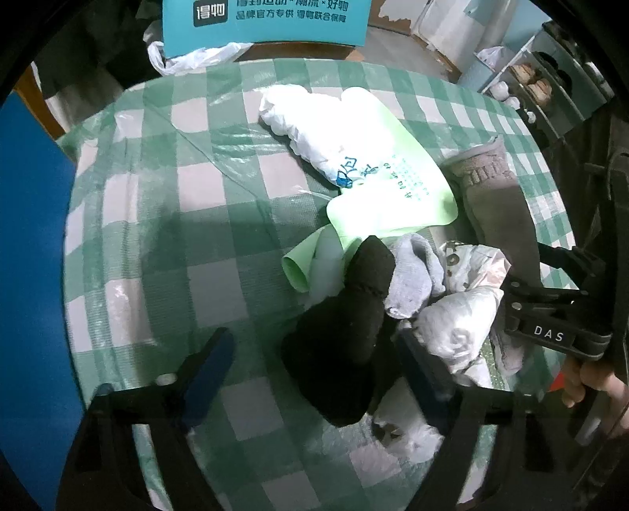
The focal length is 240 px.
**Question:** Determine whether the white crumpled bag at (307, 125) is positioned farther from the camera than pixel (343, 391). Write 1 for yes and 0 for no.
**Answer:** 1

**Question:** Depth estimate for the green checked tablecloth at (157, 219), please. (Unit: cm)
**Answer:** about 12.1cm

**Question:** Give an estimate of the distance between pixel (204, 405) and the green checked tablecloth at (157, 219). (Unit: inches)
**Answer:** about 4.2in

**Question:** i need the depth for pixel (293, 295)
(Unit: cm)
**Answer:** about 14.0cm

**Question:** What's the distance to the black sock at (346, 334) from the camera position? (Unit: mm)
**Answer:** about 98mm

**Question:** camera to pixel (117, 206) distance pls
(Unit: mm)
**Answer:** about 110mm

